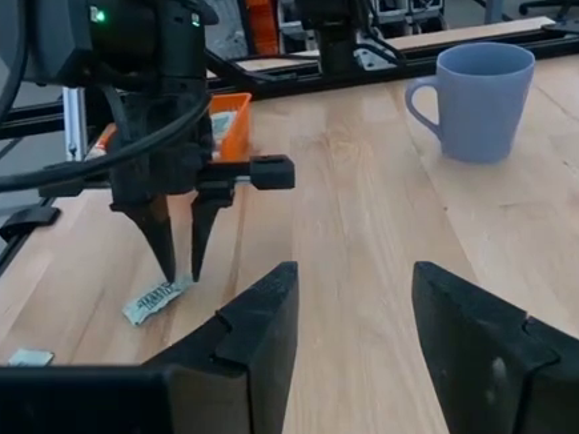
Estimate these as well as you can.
Assuming grippers parked at each side edge of the image and the closer one picks things up, will the right gripper pick up the blue cup?
yes
Turning the image 90 degrees clockwise, in which half would the blue cup land, bottom or top?
bottom
